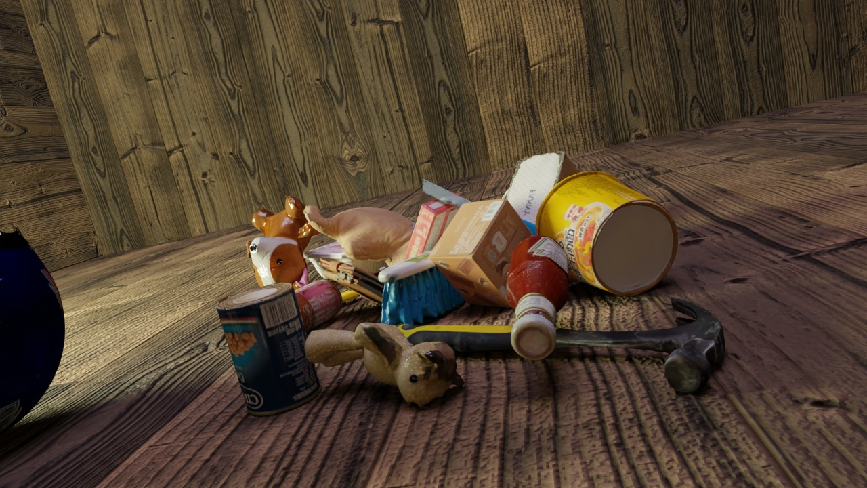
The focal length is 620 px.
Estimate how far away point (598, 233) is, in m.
0.658
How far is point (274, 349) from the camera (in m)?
0.569
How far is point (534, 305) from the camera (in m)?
0.533
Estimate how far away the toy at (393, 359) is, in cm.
56.0
